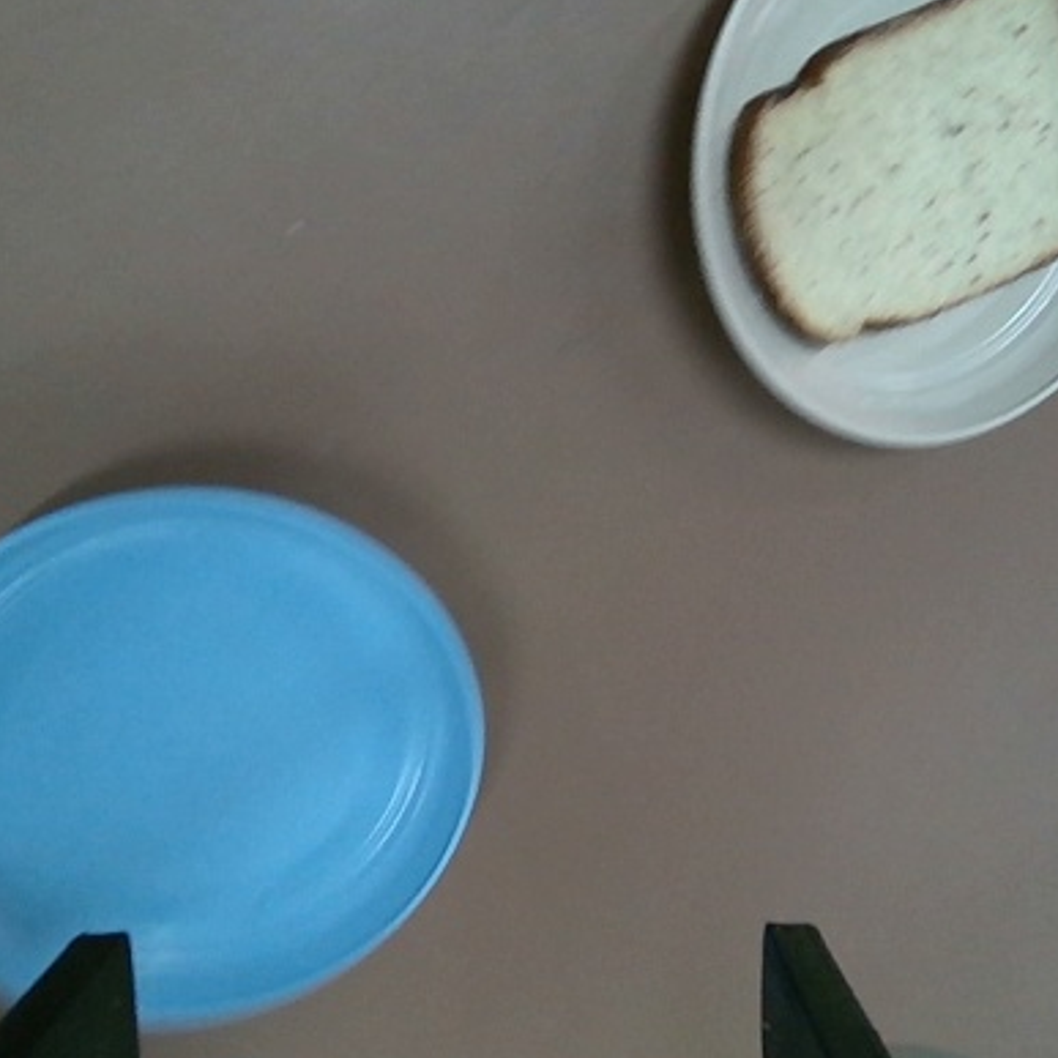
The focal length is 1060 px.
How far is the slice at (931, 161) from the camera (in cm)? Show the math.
Actual span ≈ 10.5 cm
Edge pixels: (866, 30), (994, 287)
Apparent span = √((994 - 866)² + (287 - 30)²) = 287 px
Depth = focal length × actual span / apparent span = 1060 × 10.5 / 287 = 38.8 cm
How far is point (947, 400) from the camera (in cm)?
40.3
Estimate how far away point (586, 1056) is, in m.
0.475
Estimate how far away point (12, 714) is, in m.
0.344
